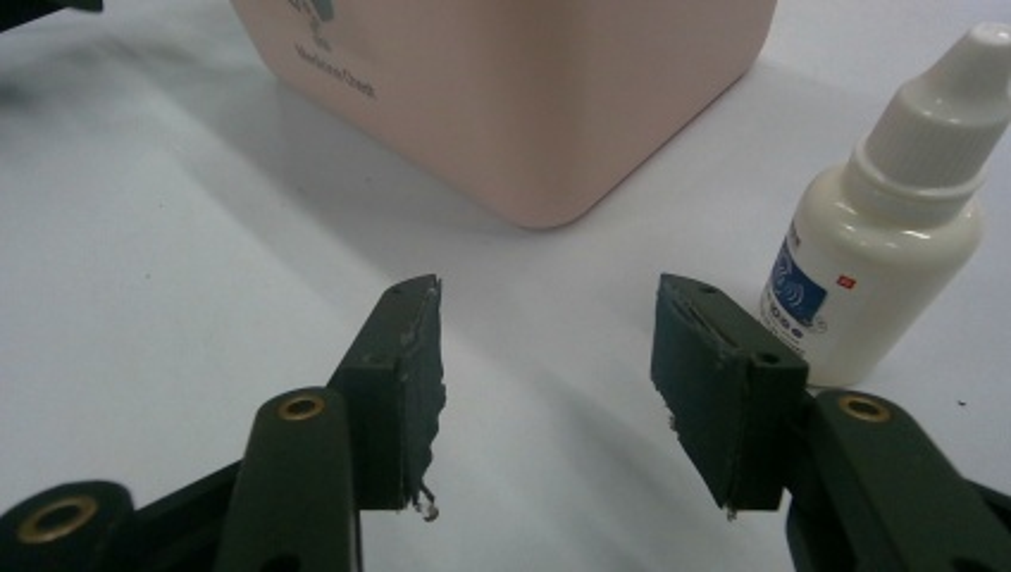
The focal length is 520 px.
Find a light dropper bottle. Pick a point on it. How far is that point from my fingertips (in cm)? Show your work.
Where the fingertips would meet: pixel (545, 315), depth ≈ 11.2 cm
Light dropper bottle: pixel (892, 227), depth ≈ 9.4 cm
Forward = object depth - fingertip depth = 9.4 - 11.2 = -1.8 cm
Right of the fingertips ≈ 6.2 cm
Down from the fingertips ≈ -1.7 cm
Distance = √(forward² + right² + down²) = √((-1.8)² + 6.2² + (-1.7)²) = 6.7 cm
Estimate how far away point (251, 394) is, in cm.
15.7
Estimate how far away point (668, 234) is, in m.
0.171
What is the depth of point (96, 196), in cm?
23.4
